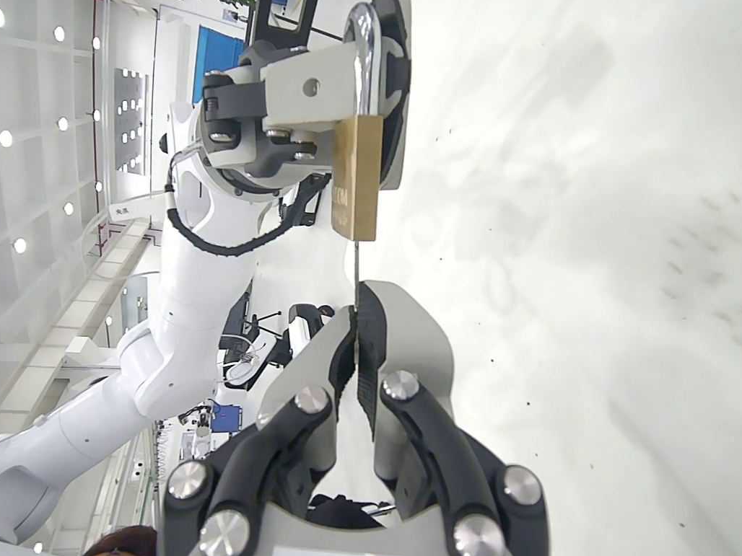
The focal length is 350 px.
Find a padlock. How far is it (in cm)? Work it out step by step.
Pixel: (354, 182)
Edges: (353, 240), (358, 117)
Span in pixels = √((358 - 353)² + (240 - 117)²) = 123 px
Actual span ≈ 3.2 cm
Distance from the camera = focal length × actual span / span in pixels = 350 × 3.2 / 123 = 9.1 cm
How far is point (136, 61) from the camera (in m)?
4.960
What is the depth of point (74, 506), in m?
4.117
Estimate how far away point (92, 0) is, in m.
4.443
